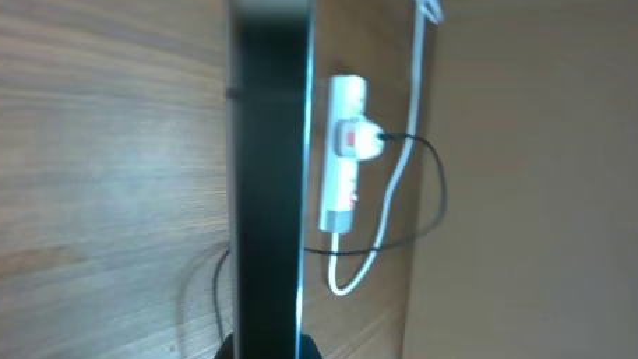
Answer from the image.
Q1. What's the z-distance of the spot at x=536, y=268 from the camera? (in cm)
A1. About 85.8 centimeters from the camera.

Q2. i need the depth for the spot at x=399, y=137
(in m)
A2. That's 0.808 meters.

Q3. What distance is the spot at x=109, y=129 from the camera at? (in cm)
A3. Close to 31.4 centimeters.

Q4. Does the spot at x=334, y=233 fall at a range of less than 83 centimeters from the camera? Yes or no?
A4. Yes.

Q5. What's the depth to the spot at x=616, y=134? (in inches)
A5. 31.1 inches from the camera.

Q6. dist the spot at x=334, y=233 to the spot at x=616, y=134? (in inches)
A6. Best guess: 20.1 inches.

